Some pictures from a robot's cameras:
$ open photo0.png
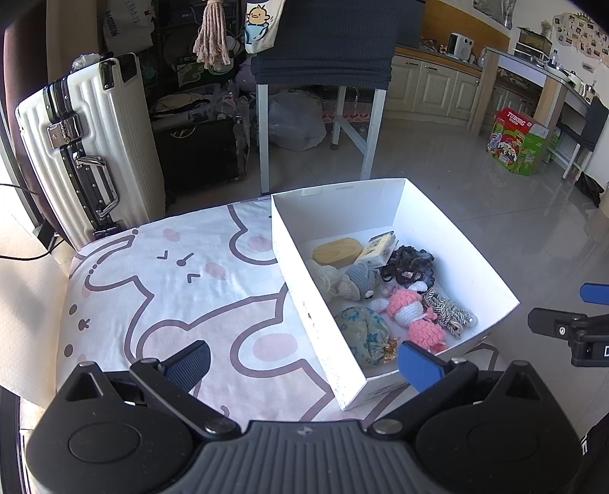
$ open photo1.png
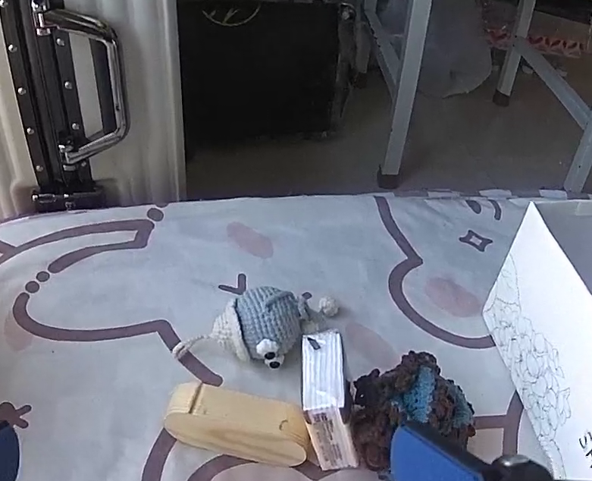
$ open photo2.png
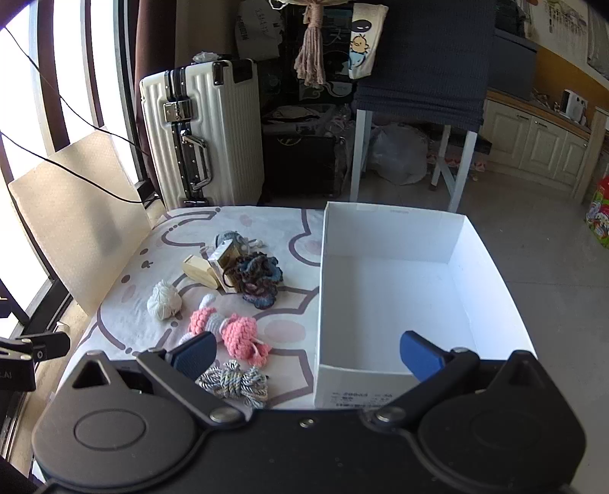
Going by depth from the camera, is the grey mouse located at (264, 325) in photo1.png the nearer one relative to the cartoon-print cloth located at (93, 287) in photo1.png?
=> Yes.
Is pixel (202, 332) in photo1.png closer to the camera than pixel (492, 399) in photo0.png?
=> No.
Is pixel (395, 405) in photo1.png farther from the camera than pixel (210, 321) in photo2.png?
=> No.
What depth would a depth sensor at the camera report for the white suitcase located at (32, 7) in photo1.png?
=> Roughly 38.4 cm.
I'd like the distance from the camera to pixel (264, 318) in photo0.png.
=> Roughly 41.4 cm.
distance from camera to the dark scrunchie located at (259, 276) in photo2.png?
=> Roughly 43.5 cm.
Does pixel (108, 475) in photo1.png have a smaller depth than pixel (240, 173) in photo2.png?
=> Yes.
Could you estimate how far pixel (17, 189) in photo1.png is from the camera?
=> Roughly 50.1 cm.
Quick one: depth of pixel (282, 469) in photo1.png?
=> Roughly 33.7 cm.
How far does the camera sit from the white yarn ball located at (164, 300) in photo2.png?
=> Roughly 40.5 cm.
